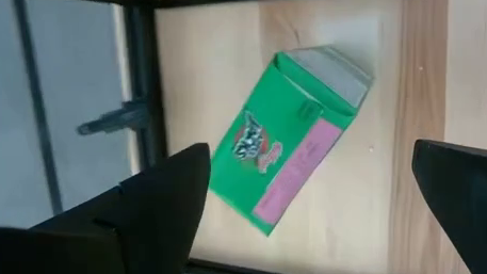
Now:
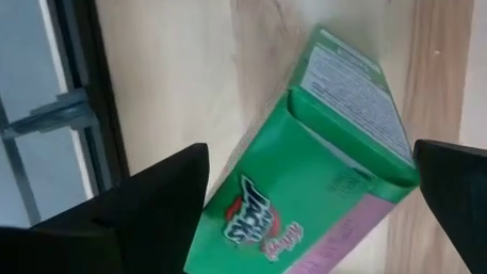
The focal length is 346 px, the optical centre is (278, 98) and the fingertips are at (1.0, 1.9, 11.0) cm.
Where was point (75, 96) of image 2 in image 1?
[136, 103]
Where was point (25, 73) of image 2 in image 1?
[97, 85]
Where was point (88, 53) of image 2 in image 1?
[148, 69]
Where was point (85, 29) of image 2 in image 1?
[148, 50]
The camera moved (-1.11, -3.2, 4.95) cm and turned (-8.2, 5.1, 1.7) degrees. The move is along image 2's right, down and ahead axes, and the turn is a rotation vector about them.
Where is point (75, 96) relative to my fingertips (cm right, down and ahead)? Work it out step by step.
Same point in image 1: (136, 103)
Lens distortion: small
Corrected for the turn = (136, 103) rotated by (8.2, -5.1, -1.7) degrees = (97, 57)
Shift in y = 57 − 96 = -39 px
Pixels from centre = 57 − 98 = -41 px
Depth = (focal length × move down − pixels from centre × move ahead) ÷ shift = (346 × (-3.2) − (-41) × 4.95) ÷ (-39) = (-1107.2 − (-202.95)) ÷ (-39) = -904.25 ÷ (-39) = 23.2 cm
Right of the camera = (x − centre x) × depth ÷ focal length = (75 − 278) × 23.2 ÷ 346 = -13.6 cm
Down from the camera = (y − centre y) × depth ÷ focal length = (96 − 98) × 23.2 ÷ 346 = -0.1 cm
Offset = (right, down, depth) − fingertips = (-13.6, -0.1, 23.2) − (1.0, 1.9, 11.0) = (-14.6, -2.0, 12.2) cm
Would closing now pinch that exact spot? no
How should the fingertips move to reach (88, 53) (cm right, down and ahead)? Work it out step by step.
Same point in image 1: (148, 69)
Lens distortion: small
Corrected for the turn = (148, 69) rotated by (8.2, -5.1, -1.7) degrees = (106, 21)
Shift in y = 21 − 53 = -32 px
Pixels from centre = 21 − 98 = -77 px
Depth = (focal length × move down − pixels from centre × move ahead) ÷ shift = (346 × (-3.2) − (-77) × 4.95) ÷ (-32) = (-1107.2 − (-381.15)) ÷ (-32) = -726.05 ÷ (-32) = 22.7 cm
Right of the camera = (x − centre x) × depth ÷ focal length = (88 − 278) × 22.7 ÷ 346 = -12.5 cm
Down from the camera = (y − centre y) × depth ÷ focal length = (53 − 98) × 22.7 ÷ 346 = -3.0 cm
Offset = (right, down, depth) − fingertips = (-12.5, -3.0, 22.7) − (1.0, 1.9, 11.0) = (-13.5, -4.9, 11.7) cm
Would closing now pinch that exact spot? no
